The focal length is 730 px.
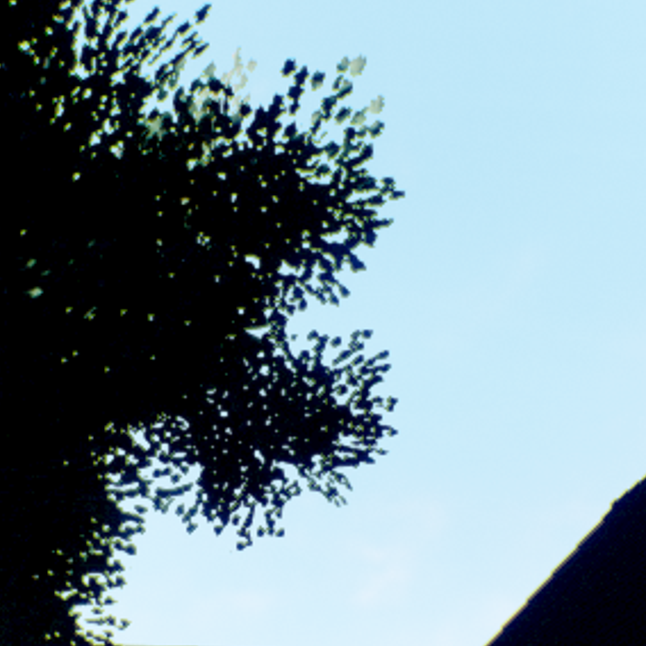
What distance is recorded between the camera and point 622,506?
45.3 ft

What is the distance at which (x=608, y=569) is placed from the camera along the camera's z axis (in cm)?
1085

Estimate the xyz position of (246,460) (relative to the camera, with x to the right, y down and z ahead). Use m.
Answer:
(-1.84, 3.23, 16.37)

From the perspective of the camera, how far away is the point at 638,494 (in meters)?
13.5

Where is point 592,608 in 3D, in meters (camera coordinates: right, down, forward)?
(3.56, 3.90, 9.84)

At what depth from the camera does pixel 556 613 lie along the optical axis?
11.2 metres

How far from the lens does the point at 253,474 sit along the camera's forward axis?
1614 cm

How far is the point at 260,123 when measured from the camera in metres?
15.0

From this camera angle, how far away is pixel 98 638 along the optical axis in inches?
704

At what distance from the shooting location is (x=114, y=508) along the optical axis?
1817cm

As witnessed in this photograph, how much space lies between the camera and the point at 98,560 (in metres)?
18.5

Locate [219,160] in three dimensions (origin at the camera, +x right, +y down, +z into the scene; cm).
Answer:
(-232, -332, 1590)
